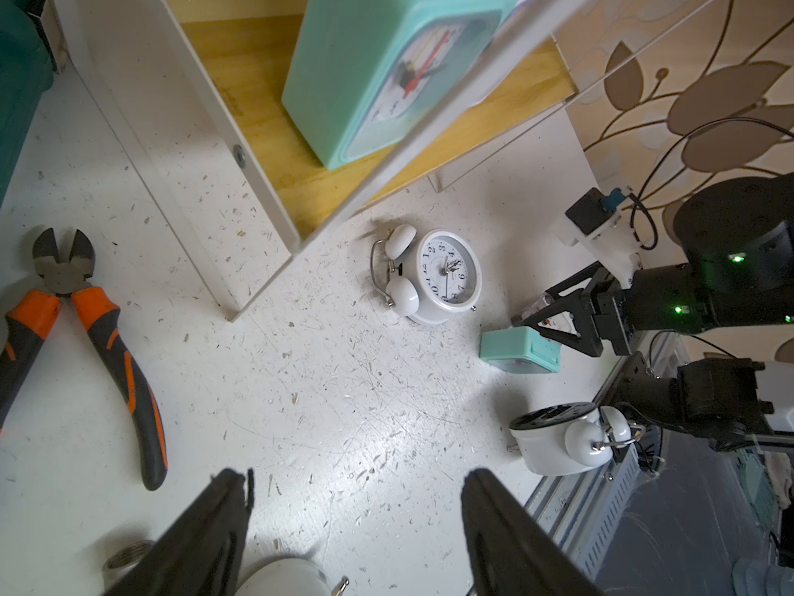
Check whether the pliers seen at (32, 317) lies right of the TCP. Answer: No.
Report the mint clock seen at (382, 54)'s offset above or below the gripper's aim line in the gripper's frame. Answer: Up by 10.2 cm.
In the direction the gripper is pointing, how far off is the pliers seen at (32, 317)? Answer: 9.5 cm.
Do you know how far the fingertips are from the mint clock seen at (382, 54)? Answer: 11.2 cm.
